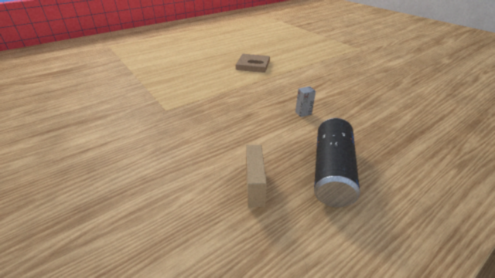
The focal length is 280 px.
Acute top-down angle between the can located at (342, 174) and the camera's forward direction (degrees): 13
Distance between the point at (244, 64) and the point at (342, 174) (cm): 42.6
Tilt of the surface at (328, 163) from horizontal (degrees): 32
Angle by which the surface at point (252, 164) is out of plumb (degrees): 90
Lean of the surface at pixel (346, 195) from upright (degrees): 0
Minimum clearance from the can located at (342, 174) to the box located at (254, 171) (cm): 6.0
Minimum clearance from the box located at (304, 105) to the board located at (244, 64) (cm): 18.0
